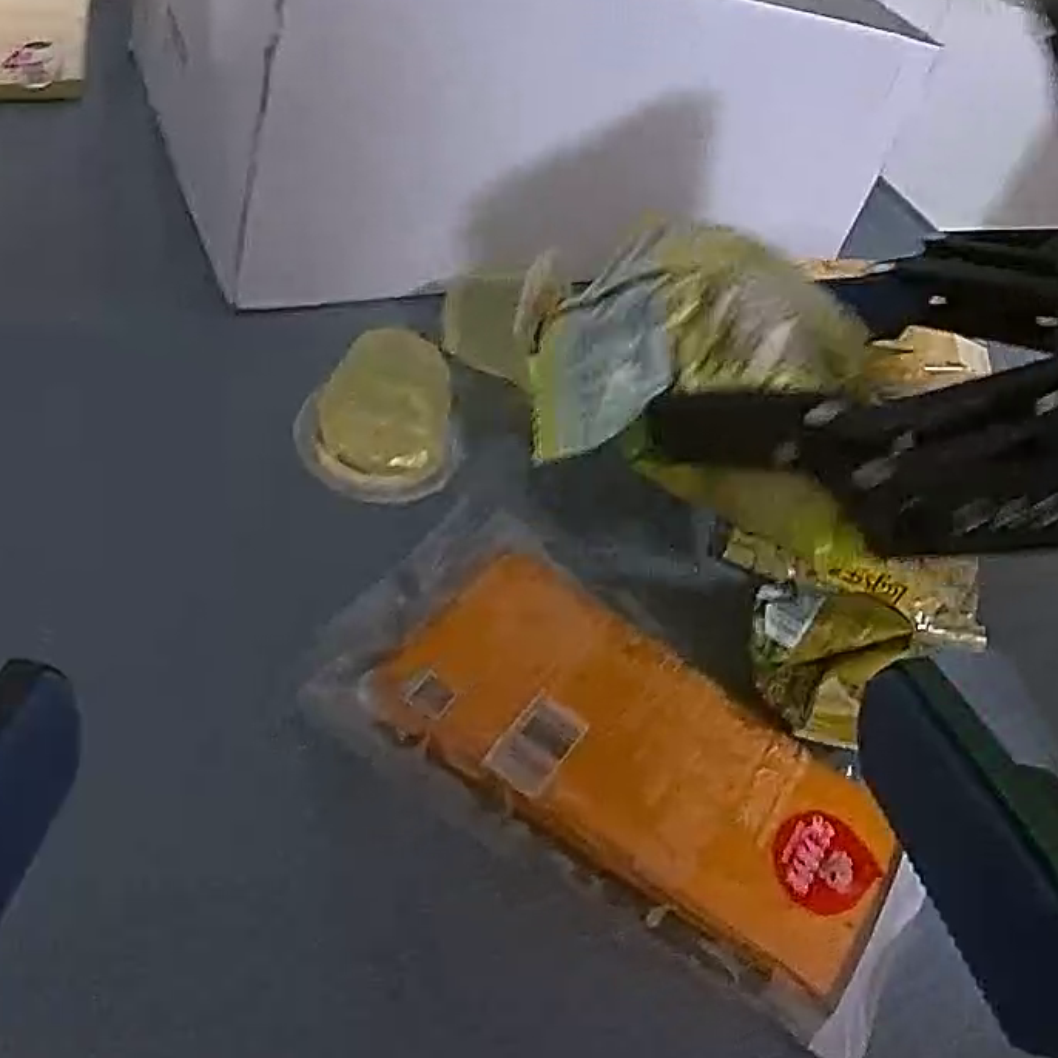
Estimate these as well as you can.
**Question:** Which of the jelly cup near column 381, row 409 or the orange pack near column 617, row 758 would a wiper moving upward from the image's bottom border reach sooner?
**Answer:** the orange pack

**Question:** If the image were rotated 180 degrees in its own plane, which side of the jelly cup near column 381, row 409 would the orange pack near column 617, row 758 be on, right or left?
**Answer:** left

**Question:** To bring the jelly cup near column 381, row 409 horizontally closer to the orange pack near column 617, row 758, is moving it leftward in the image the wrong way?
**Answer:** yes

